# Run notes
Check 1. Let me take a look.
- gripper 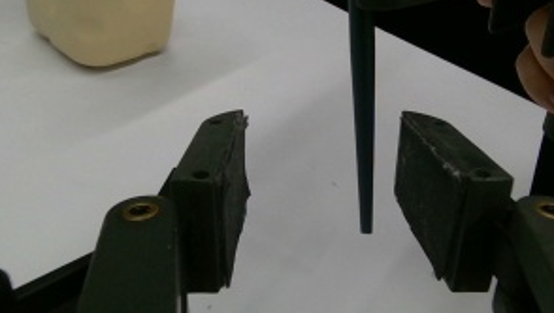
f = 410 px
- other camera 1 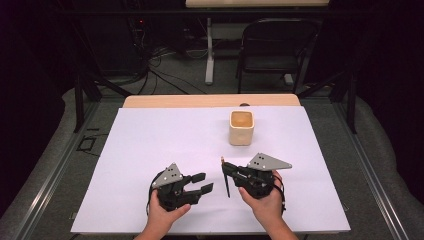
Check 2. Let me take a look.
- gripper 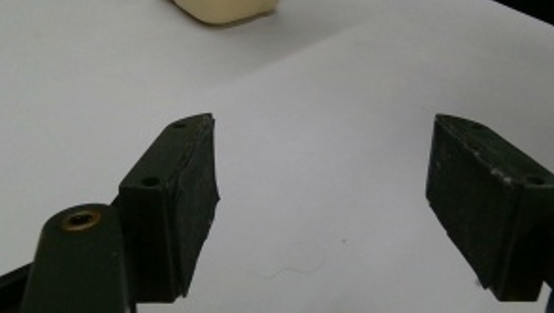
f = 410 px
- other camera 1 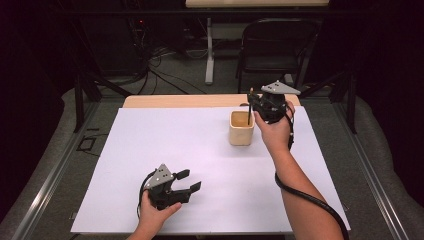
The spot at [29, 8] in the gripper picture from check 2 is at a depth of 28.0 centimetres.
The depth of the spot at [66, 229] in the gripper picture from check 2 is 7.1 centimetres.
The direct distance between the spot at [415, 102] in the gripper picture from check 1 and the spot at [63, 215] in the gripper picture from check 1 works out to 29.4 centimetres.
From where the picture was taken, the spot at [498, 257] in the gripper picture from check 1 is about 7.8 centimetres away.
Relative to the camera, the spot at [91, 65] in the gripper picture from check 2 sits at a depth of 25.0 centimetres.
